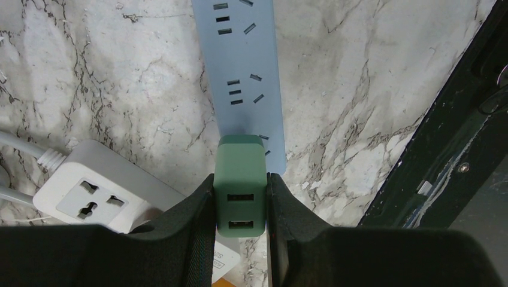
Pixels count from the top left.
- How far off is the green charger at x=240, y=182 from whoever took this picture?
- Around 12.1cm
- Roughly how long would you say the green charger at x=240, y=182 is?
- Around 5.6cm
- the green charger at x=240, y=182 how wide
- Around 2.5cm
